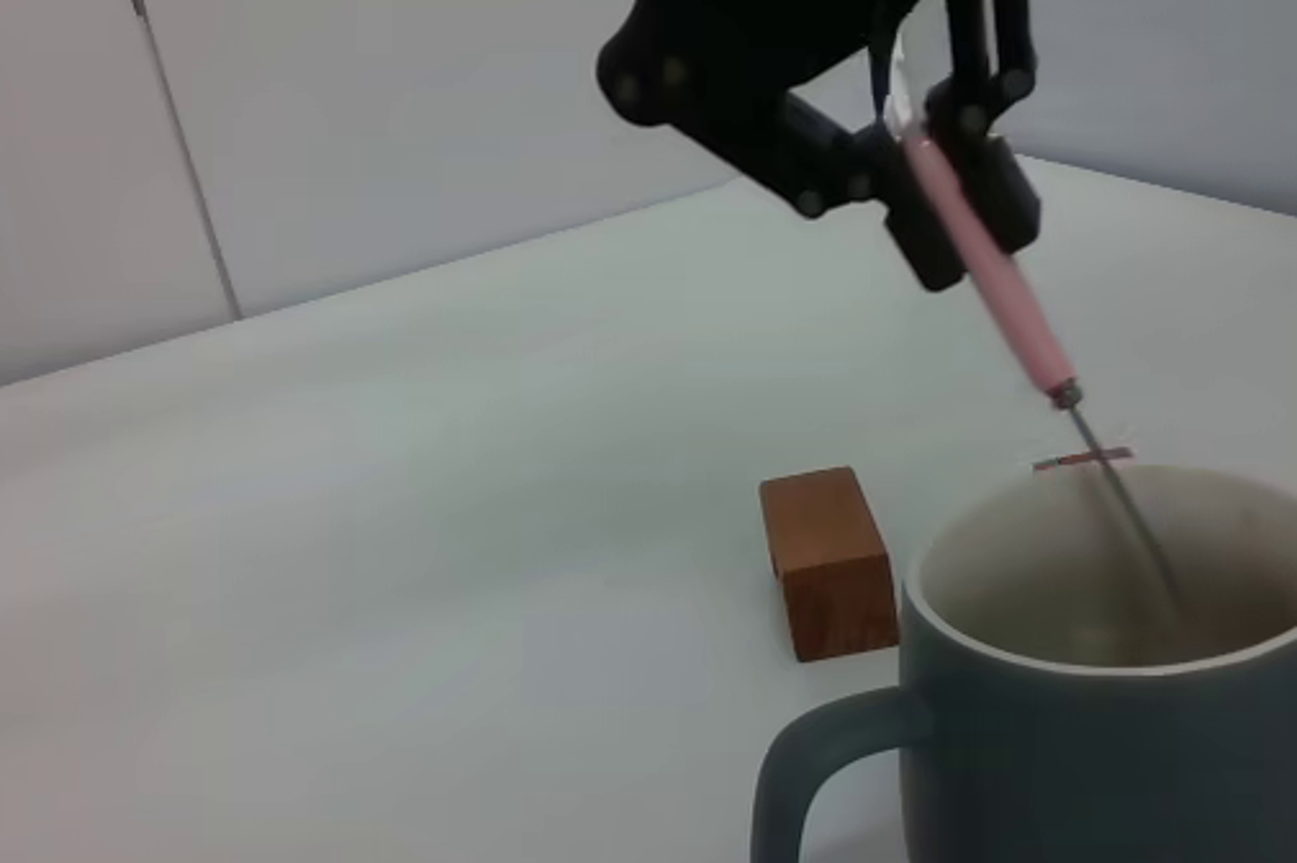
Flicking between left and right images of a stereo camera here, which would appear to jump more: the block at pixel (830, 563) or the cup?
The cup.
With only leftward moves allowed in the camera's view, which of the cup or the block at pixel (830, 563) should be moved to close the gap between them?
The cup.
If the photo were cut vertically halfway between the block at pixel (830, 563) and the cup, would the block at pixel (830, 563) be on the left or right piece?
Left.
Suppose the block at pixel (830, 563) were placed in the cup's spot. Would it appear smaller in the camera image than it does now?
No.
